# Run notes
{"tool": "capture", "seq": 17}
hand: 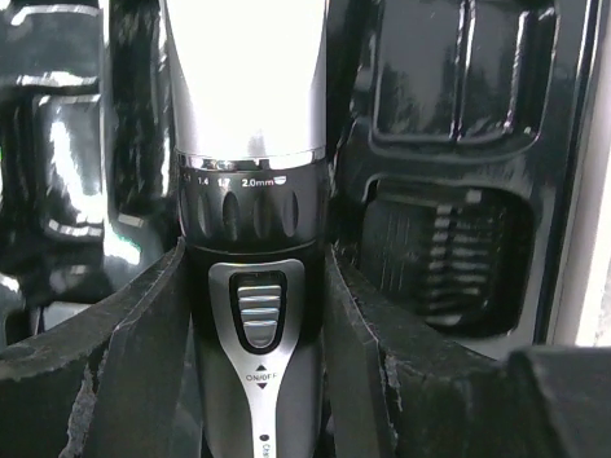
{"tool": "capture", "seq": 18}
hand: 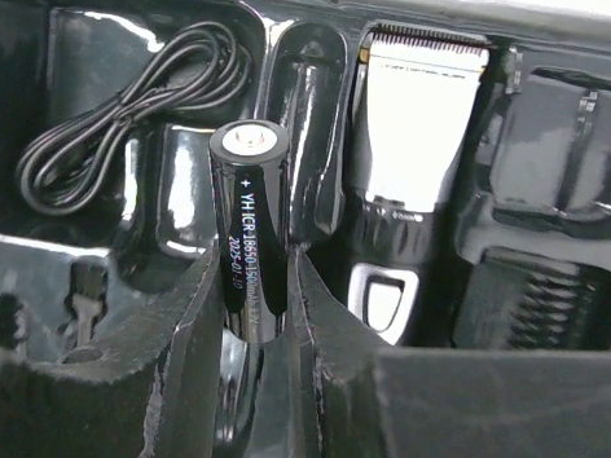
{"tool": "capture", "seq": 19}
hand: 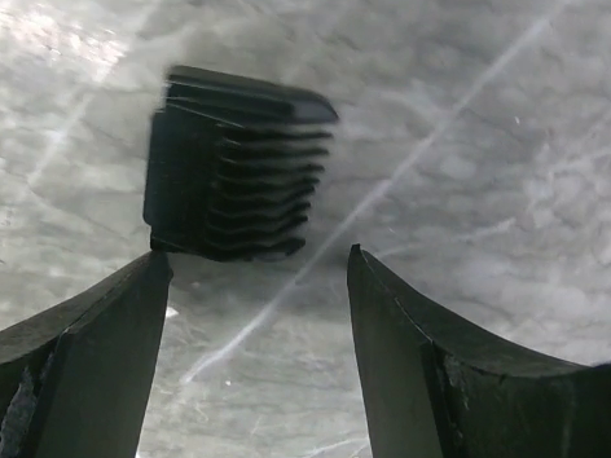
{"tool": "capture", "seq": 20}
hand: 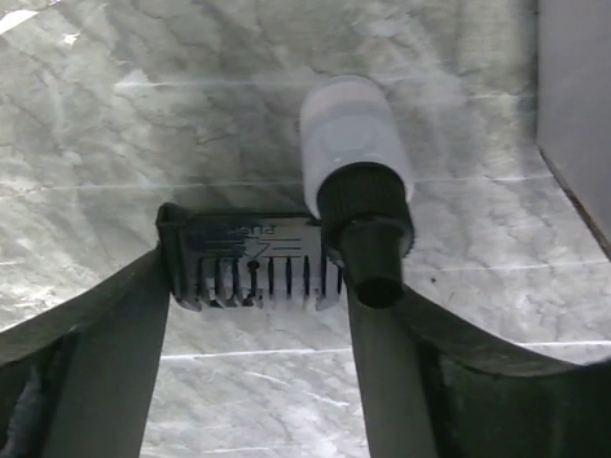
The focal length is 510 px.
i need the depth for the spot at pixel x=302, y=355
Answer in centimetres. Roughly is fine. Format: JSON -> {"result_cm": 19}
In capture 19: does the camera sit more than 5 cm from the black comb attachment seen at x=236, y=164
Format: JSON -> {"result": true}
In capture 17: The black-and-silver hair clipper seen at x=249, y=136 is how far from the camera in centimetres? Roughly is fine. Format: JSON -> {"result_cm": 11}
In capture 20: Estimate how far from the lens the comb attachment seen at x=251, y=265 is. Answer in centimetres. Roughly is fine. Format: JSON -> {"result_cm": 14}
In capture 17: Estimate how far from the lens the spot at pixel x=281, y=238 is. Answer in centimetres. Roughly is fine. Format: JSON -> {"result_cm": 12}
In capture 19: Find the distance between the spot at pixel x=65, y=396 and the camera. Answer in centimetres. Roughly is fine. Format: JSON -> {"result_cm": 8}
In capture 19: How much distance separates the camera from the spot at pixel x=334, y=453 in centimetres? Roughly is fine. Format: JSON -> {"result_cm": 21}
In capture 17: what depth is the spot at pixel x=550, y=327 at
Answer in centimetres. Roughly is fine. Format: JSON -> {"result_cm": 17}
